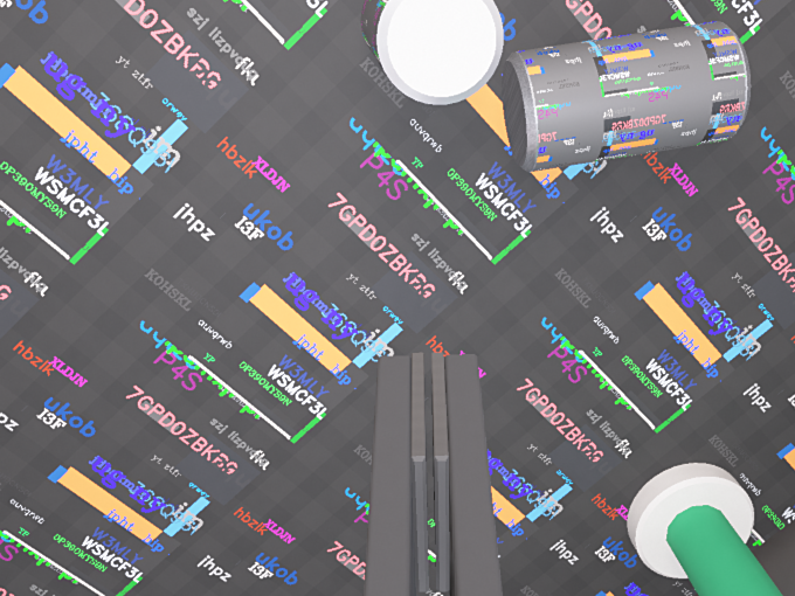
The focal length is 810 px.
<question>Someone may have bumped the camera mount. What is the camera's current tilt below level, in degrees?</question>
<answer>67 degrees.</answer>
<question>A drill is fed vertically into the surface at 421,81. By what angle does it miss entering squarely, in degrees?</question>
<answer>0 degrees.</answer>
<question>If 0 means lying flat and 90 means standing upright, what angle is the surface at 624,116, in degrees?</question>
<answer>6 degrees.</answer>
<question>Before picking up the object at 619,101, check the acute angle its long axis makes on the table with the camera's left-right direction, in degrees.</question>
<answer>8 degrees.</answer>
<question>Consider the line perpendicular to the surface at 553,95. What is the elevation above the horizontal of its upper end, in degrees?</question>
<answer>67 degrees.</answer>
